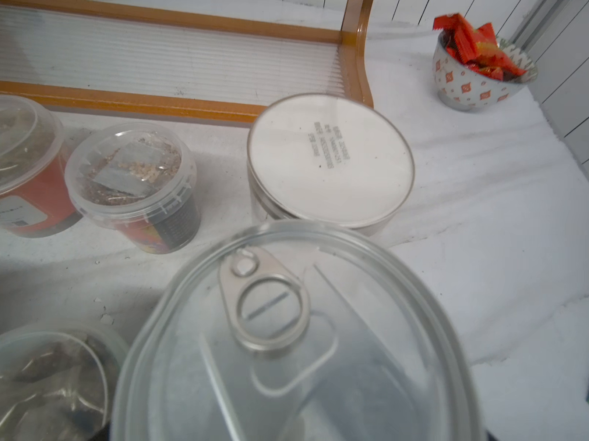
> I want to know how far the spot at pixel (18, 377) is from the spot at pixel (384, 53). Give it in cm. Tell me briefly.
Straight-line distance, the spot at pixel (18, 377) to the spot at pixel (384, 53): 49.2 cm.
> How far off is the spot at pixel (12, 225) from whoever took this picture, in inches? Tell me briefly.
The spot at pixel (12, 225) is at a depth of 6.8 in.
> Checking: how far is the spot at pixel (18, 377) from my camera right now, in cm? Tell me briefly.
The camera is separated from the spot at pixel (18, 377) by 10.2 cm.
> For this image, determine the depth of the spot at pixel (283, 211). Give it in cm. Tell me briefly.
Seen from the camera, the spot at pixel (283, 211) lies at a depth of 11.1 cm.
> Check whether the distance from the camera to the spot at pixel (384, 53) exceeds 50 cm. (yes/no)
No.
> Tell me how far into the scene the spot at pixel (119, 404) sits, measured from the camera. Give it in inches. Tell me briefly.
The distance from the camera to the spot at pixel (119, 404) is 2.6 in.
